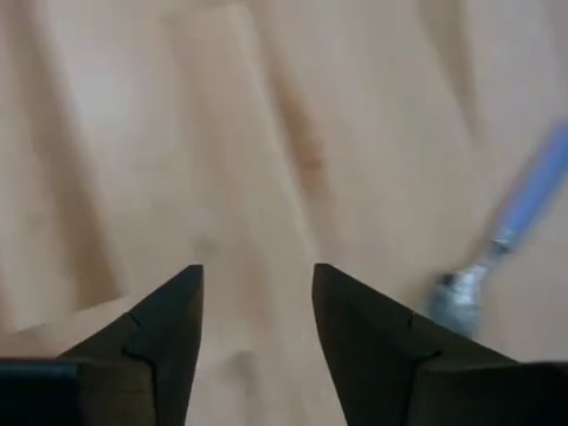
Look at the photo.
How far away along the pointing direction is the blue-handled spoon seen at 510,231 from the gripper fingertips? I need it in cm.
~9.0 centimeters.

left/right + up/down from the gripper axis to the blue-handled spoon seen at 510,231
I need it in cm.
13.8 centimeters to the right, 2.0 centimeters down.

